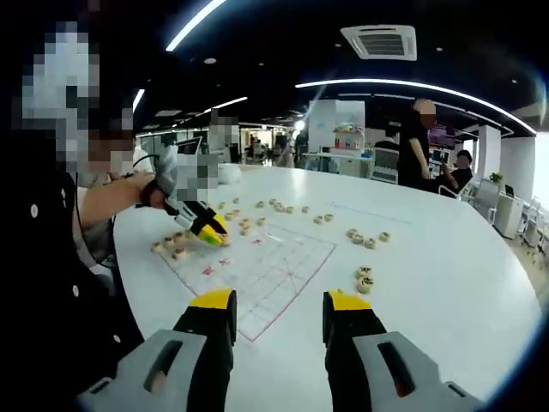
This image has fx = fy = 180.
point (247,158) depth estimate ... 546.7 centimeters.
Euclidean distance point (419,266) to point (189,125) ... 651.3 centimeters.
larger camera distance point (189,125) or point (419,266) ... Point (189,125).
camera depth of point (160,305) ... 17.9 centimeters.
